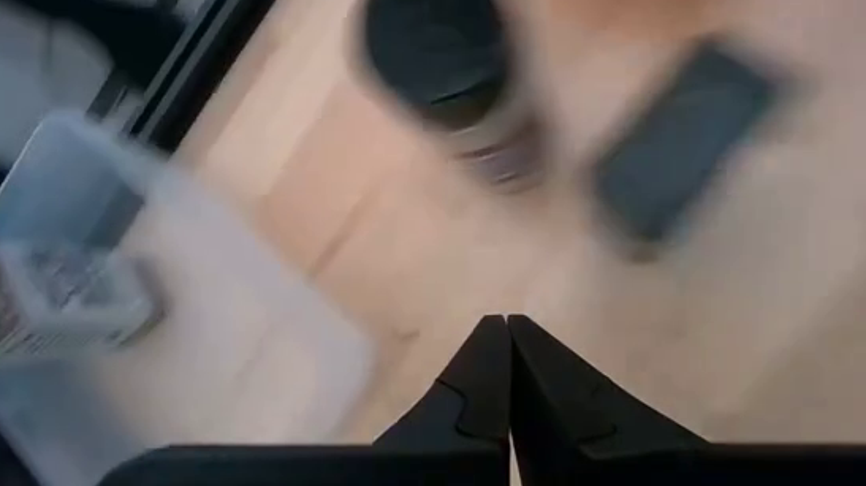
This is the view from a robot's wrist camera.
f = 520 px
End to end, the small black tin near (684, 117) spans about 5 cm.
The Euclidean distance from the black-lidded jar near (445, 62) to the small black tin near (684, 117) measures 7 cm.
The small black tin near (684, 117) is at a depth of 14 cm.
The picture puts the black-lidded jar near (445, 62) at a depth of 13 cm.
